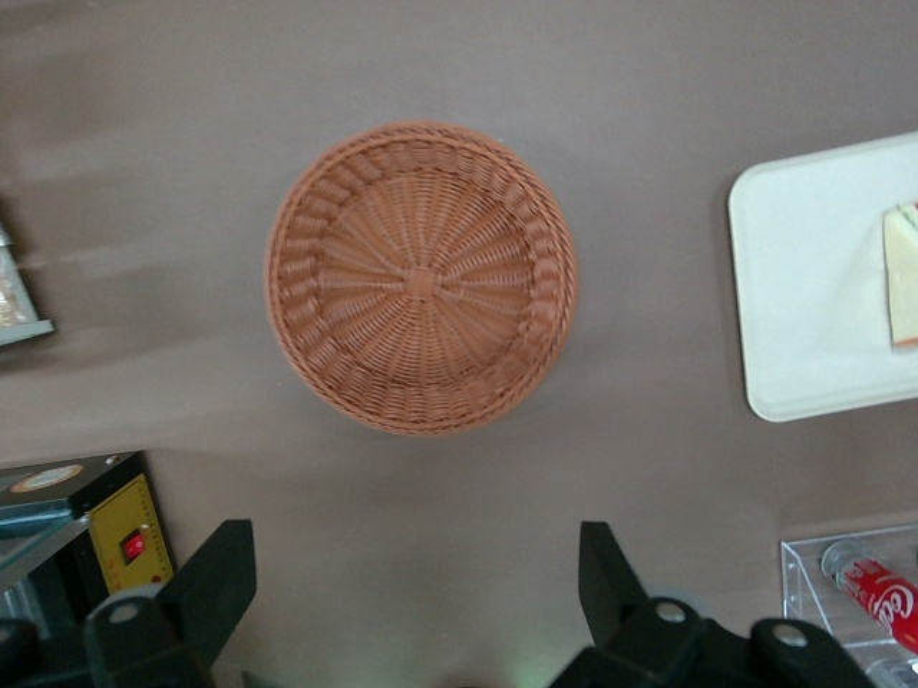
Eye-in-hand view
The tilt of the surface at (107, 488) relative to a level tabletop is 89 degrees.
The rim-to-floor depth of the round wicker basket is 5 centimetres.
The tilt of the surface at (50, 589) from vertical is 57 degrees.
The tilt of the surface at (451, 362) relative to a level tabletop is 2 degrees.
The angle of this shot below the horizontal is 79 degrees.
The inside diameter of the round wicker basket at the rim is 27 centimetres.
